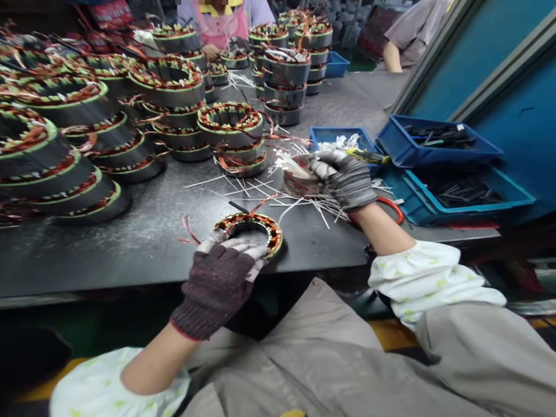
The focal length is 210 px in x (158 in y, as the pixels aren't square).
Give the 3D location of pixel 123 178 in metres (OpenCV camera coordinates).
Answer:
(-0.335, -0.088, 0.465)

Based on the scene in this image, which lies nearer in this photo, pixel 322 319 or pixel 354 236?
pixel 354 236

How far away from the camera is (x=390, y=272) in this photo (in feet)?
0.998

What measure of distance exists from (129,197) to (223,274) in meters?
0.339

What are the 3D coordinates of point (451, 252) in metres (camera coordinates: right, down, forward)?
(0.242, 0.080, 0.296)

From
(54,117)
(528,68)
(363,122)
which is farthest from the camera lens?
(363,122)

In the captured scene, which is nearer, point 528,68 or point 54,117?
point 54,117

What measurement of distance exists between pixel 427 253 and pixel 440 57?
0.666 metres

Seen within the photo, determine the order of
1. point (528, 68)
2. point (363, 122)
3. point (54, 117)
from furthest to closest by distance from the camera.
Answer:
point (363, 122), point (528, 68), point (54, 117)

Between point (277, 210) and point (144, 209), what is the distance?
27.2 centimetres

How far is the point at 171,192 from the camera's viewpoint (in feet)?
1.526

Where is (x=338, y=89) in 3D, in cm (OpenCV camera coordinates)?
(24.6, -63.9, 82.7)

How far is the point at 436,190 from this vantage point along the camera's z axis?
0.460 m

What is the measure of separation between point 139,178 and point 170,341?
1.340 ft

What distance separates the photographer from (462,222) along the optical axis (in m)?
0.445

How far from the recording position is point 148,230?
1.340 feet

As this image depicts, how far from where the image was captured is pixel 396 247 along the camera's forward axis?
0.313 metres

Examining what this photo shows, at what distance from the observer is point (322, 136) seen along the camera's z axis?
57.6 cm

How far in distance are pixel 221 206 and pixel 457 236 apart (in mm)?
489

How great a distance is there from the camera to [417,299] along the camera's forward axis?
0.932 ft

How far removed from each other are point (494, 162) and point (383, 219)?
0.347 m

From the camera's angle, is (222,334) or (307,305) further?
(307,305)

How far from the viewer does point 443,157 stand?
38.1 cm
